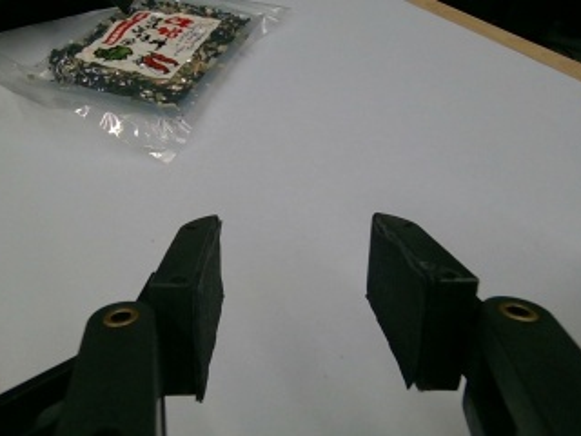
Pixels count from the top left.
The depth at the spot at <118, 218> is 25.6cm.
The spot at <302, 44> sits 41.1cm from the camera.
Between the spot at <131, 24> and the spot at <487, 222>, the one more in the foreground is the spot at <487, 222>.
